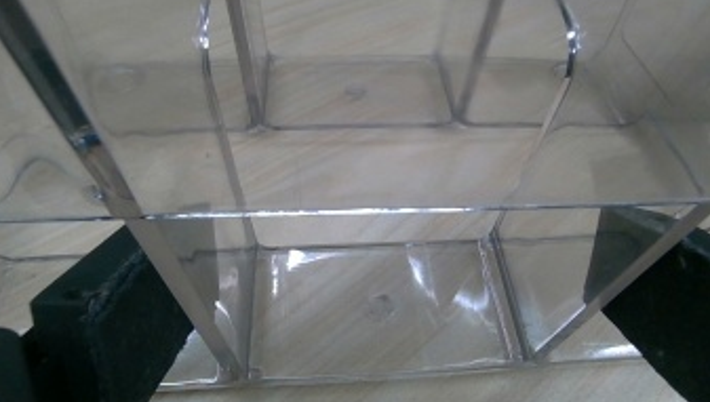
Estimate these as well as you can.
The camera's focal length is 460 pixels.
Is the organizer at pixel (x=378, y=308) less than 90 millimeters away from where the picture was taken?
No.

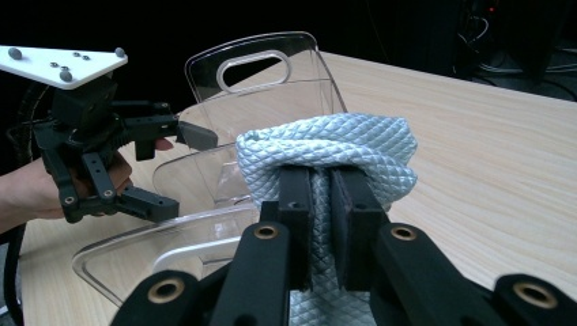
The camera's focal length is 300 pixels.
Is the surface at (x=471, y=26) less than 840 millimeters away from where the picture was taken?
No.

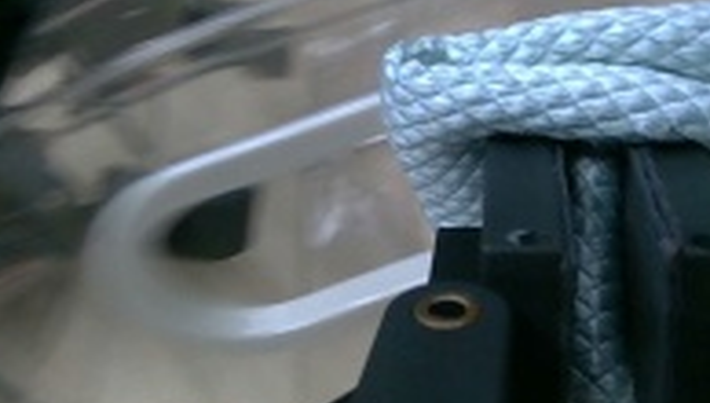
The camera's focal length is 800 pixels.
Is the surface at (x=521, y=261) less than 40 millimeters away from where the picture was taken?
No.

